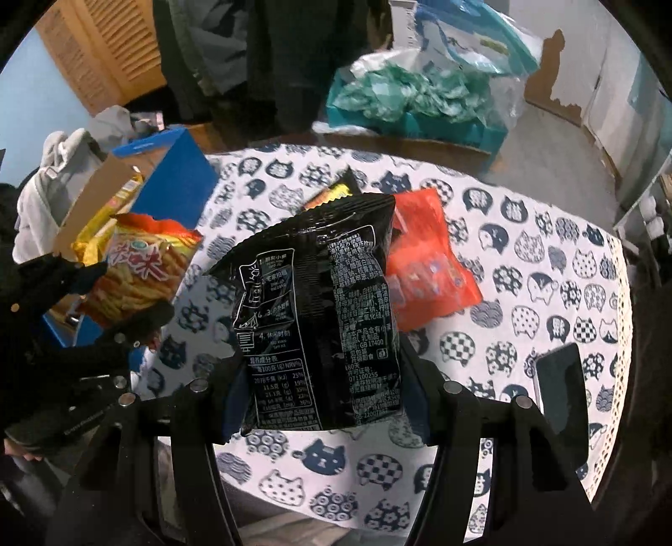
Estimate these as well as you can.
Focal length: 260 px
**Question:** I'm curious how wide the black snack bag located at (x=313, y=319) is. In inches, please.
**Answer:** 2.4

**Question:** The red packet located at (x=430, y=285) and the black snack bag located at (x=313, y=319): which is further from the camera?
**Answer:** red packet

